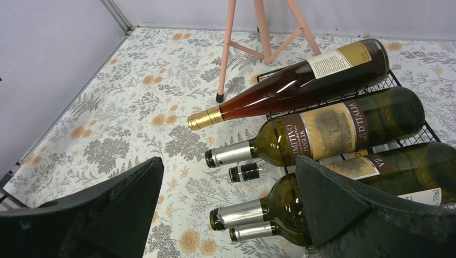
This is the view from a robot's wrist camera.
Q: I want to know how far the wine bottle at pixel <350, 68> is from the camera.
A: about 335 mm
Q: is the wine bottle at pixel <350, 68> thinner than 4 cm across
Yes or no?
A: no
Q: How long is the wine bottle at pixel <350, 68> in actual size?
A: about 322 mm
